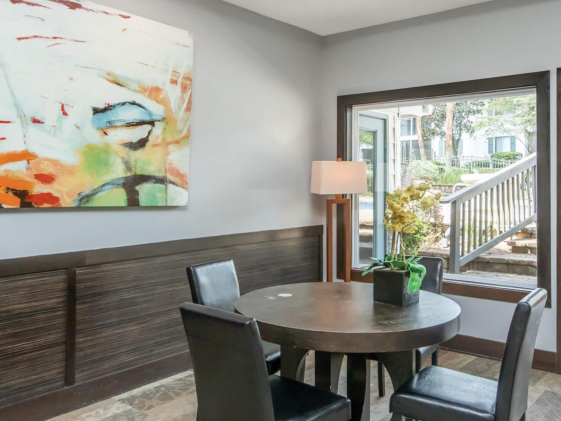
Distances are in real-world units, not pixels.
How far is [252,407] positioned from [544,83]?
3174 millimetres

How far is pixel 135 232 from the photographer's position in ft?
11.2

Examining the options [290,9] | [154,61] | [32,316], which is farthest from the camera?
[290,9]

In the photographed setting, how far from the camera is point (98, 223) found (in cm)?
321

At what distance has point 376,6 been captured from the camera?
400 cm

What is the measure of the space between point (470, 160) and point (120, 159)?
8.75ft

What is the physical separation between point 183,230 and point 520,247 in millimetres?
2469

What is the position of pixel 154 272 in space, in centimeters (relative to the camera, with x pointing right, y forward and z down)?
(-82, 351, 41)

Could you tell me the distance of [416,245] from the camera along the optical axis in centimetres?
271

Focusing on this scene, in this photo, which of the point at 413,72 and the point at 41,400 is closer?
the point at 41,400

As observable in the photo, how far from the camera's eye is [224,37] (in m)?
4.01

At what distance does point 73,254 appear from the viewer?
120 inches

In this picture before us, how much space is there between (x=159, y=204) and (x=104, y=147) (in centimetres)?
52

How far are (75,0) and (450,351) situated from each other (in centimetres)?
354

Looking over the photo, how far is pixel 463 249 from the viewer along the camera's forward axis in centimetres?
427

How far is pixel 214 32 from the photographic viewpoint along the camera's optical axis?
3.92 meters

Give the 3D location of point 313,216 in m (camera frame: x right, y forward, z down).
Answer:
(0.31, 4.91, 0.05)

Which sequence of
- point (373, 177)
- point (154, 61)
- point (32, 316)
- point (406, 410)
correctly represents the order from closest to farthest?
point (406, 410) → point (32, 316) → point (154, 61) → point (373, 177)

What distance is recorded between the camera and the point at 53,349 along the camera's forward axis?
2970 millimetres

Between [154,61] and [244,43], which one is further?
[244,43]

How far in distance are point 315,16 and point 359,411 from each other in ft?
10.1

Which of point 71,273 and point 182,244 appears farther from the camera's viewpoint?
point 182,244

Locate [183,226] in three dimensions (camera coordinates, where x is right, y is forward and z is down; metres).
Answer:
(-0.67, 3.71, 0.11)
